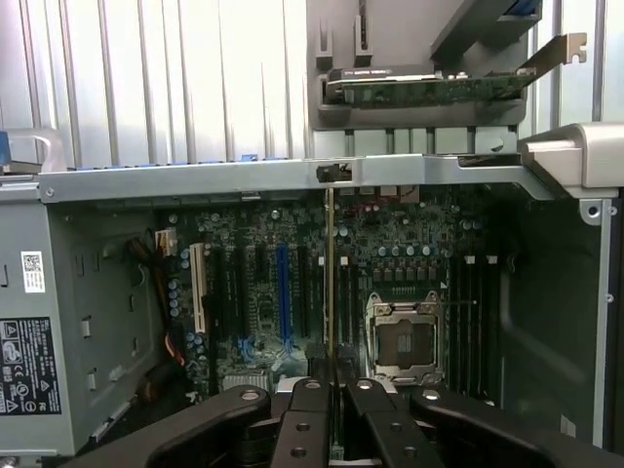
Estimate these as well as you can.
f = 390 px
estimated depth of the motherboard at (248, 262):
15 inches
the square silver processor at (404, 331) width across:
3 inches
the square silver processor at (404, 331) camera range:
15 inches
